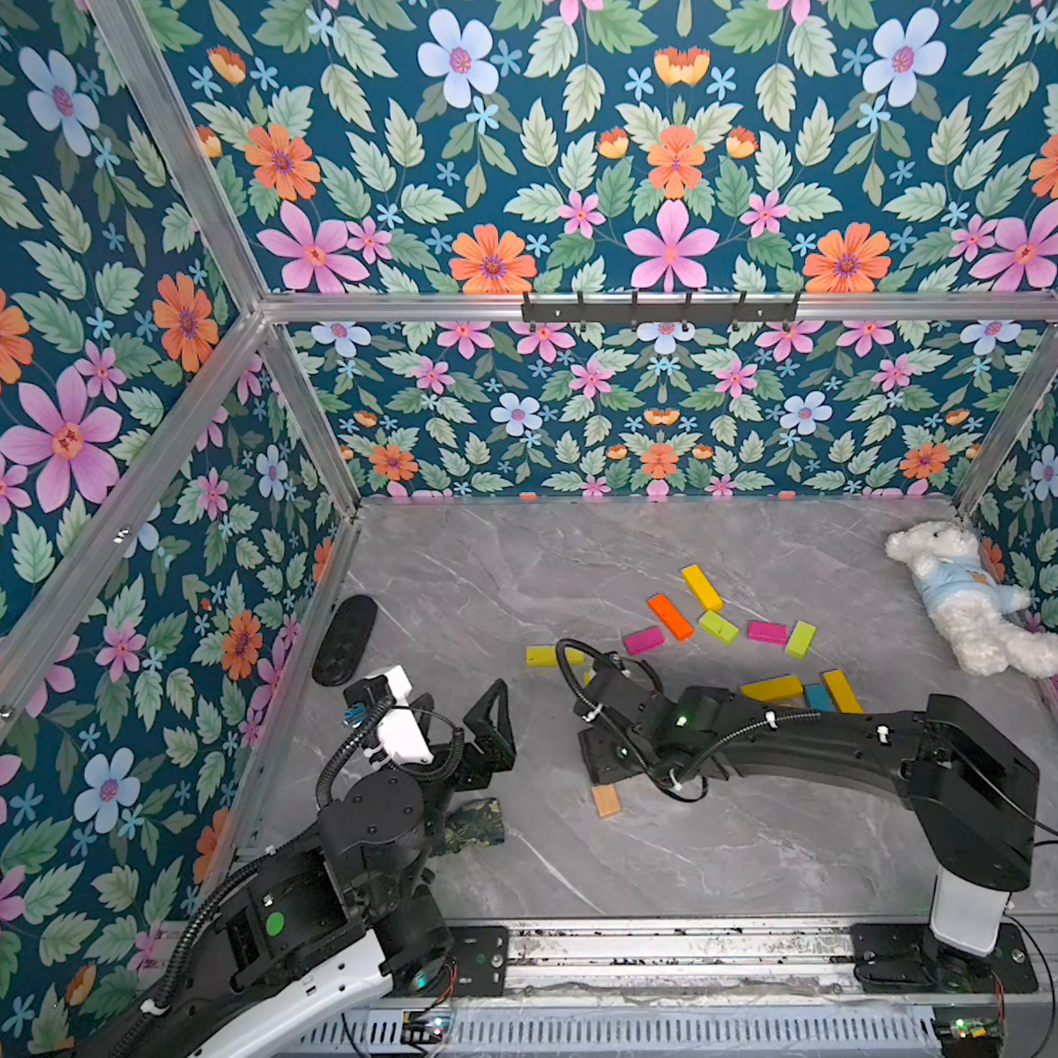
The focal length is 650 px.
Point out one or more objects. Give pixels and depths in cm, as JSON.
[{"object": "floral patterned pouch", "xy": [486, 823], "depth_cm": 83.4}, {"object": "white teddy bear", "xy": [952, 575], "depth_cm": 99.2}, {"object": "horizontal aluminium frame bar", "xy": [270, 307], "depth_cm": 94.7}, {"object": "yellow block at back", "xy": [699, 584], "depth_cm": 109.3}, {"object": "black hook rail", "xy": [742, 311], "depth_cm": 93.3}, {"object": "black oval case", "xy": [347, 635], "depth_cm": 100.8}]
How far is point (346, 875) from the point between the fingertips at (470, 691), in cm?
22.5
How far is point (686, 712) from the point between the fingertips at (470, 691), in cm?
22.8
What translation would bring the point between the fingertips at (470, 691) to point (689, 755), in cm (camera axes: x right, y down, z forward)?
22.1, 4.1, -8.4
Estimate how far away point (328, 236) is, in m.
0.881
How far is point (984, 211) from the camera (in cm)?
86.4
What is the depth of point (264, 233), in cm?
87.8
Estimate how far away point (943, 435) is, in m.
1.162
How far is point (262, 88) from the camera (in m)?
0.752
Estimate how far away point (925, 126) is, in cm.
78.3
